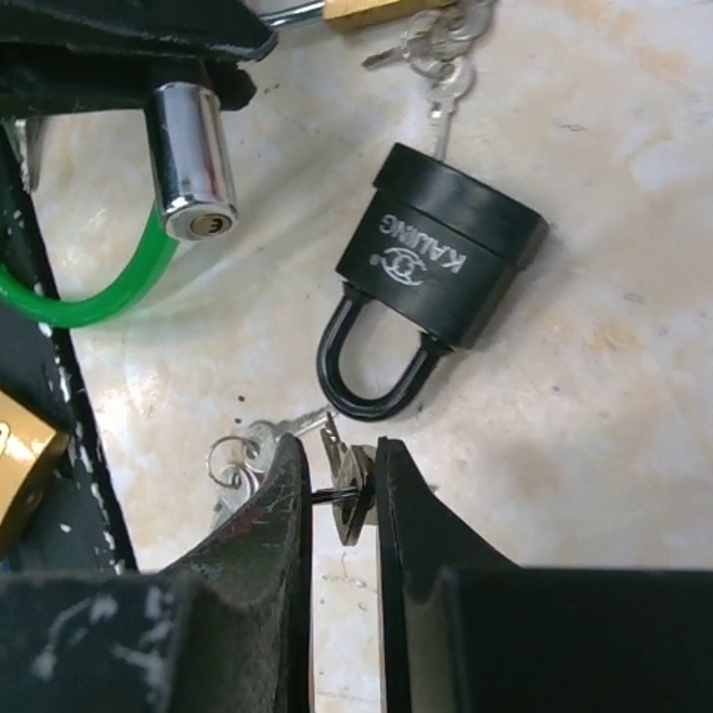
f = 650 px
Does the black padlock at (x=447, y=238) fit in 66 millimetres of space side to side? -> Yes.
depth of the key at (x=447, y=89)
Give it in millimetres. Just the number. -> 229
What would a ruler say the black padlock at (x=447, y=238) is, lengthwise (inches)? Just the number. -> 3.4
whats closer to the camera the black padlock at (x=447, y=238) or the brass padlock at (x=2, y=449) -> black padlock
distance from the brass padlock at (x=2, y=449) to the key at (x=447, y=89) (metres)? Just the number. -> 0.240
